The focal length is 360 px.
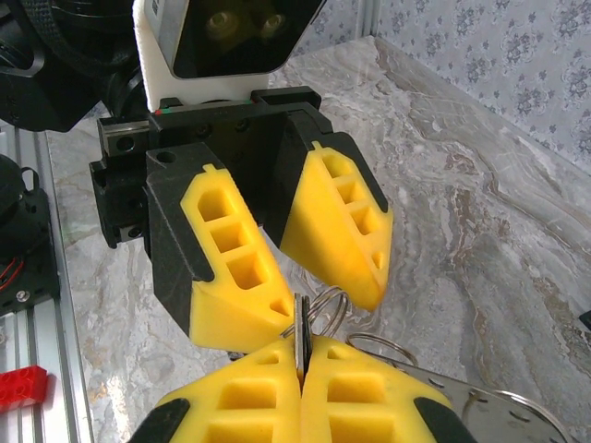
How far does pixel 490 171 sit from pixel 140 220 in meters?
0.54

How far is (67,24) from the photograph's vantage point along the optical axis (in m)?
0.16

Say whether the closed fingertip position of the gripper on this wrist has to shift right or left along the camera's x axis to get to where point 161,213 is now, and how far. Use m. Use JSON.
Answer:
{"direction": "left", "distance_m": 0.041}

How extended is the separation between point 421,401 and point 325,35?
91.0 cm

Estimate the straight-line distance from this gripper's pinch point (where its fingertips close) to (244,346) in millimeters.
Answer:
26

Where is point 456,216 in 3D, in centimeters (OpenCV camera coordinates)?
(22.0, -0.8, 49.4)

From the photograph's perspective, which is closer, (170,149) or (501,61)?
(170,149)

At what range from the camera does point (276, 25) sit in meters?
0.11

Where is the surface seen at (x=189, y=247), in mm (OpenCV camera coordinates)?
(-31, 7, 103)

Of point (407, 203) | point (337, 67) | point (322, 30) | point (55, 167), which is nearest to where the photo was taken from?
point (407, 203)

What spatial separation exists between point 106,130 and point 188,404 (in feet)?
0.32

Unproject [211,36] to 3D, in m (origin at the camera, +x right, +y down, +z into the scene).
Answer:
(-0.023, -0.051, 0.098)

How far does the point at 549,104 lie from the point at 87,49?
2.153 ft

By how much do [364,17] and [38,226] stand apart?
795 mm

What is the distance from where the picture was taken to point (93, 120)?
65.7 centimetres

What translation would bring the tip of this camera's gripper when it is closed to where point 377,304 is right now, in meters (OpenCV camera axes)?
(0.028, -0.006, 0.037)

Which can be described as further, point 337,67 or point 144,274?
point 337,67

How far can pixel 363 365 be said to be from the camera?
75 mm

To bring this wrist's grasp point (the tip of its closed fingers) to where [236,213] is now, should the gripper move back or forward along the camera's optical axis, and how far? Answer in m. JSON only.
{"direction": "forward", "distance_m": 0.021}

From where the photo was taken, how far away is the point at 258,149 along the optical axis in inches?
5.97

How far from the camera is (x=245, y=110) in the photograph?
14.3 cm

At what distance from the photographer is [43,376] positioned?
1.203 ft

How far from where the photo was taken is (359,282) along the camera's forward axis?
13.3 cm

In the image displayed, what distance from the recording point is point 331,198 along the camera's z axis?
13.4cm

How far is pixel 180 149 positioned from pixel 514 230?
48.6 centimetres

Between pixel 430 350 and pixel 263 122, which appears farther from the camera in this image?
pixel 430 350

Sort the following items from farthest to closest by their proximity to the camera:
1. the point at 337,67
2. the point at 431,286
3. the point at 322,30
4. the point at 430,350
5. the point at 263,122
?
the point at 322,30
the point at 337,67
the point at 431,286
the point at 430,350
the point at 263,122
